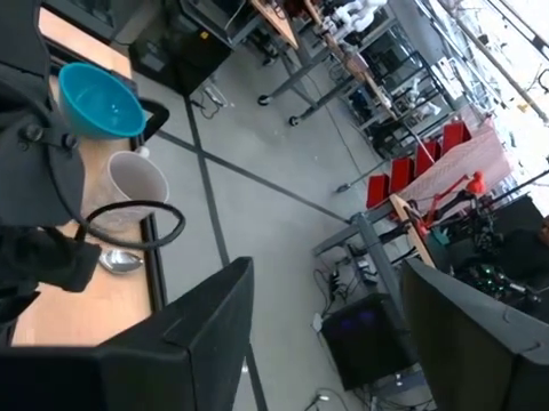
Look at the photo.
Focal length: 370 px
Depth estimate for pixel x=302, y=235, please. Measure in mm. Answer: about 3144 millimeters
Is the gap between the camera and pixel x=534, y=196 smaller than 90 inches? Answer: no
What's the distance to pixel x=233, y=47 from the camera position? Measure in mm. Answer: about 2688 millimeters
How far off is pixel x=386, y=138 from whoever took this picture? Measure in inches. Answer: about 213.6 inches
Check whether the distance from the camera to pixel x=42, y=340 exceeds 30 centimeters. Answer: yes
